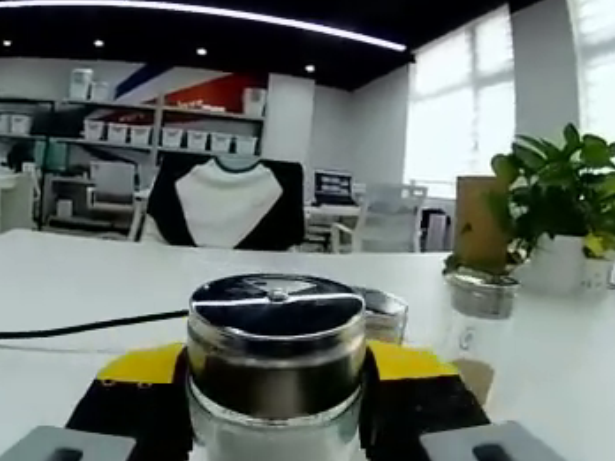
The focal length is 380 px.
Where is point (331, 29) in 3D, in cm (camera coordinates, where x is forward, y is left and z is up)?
(340.5, -27.5, 204.7)

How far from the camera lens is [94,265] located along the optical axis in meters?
0.60

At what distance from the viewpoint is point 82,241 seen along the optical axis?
0.77 metres

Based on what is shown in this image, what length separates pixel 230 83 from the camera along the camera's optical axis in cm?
497.3

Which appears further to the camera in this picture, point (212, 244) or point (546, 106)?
point (546, 106)

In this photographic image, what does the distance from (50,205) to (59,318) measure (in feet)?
15.59

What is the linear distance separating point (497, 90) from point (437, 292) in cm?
281.1

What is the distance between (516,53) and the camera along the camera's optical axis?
244.5cm

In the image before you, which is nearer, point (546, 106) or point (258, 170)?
point (258, 170)

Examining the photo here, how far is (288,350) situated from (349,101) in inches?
229.20

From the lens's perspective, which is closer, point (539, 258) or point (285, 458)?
point (285, 458)

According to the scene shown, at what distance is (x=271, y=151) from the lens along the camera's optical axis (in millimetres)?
4990

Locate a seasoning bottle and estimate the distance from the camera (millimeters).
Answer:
[274,442], 83 millimeters

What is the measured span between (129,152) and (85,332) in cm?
481.0

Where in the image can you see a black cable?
[2,336]

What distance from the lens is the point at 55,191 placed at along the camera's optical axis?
4.11m

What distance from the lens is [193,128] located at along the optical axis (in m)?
4.72

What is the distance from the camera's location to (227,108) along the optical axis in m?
4.95

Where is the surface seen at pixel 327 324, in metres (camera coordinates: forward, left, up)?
(0.082, -0.005, -0.021)
